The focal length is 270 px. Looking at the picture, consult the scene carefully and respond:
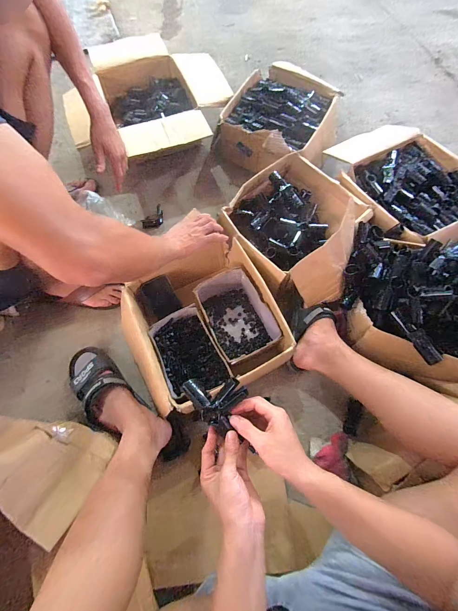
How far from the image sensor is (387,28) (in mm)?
1286

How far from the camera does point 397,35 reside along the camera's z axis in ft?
4.216

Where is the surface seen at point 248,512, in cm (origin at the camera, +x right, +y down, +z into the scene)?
(2.7, 28.2, 37.1)

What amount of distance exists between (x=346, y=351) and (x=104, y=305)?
0.622m

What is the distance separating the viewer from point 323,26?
1.317 m

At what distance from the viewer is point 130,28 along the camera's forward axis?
1.290 meters

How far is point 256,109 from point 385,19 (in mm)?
1027

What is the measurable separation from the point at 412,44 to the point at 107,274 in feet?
5.906

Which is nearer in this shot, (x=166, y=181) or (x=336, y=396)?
(x=336, y=396)

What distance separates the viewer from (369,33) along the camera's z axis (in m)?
1.299

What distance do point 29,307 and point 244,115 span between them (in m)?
0.885

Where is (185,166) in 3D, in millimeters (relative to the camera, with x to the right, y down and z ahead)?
(-158, -499, 977)

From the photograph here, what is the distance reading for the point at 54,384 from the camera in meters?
0.692

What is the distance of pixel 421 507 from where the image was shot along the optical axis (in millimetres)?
489

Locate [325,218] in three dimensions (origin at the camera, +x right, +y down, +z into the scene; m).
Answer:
(0.286, -0.257, 0.806)

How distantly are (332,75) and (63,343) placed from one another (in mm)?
1497

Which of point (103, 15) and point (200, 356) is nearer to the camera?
point (200, 356)

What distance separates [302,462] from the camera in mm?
394

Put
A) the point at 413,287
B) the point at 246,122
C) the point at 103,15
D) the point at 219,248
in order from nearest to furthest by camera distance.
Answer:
the point at 413,287 → the point at 219,248 → the point at 246,122 → the point at 103,15

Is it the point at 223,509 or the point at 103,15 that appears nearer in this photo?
the point at 223,509

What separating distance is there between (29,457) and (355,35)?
200.6cm

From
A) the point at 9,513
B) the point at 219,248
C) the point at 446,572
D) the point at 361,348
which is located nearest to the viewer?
the point at 446,572

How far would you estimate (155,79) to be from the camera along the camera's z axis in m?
1.001
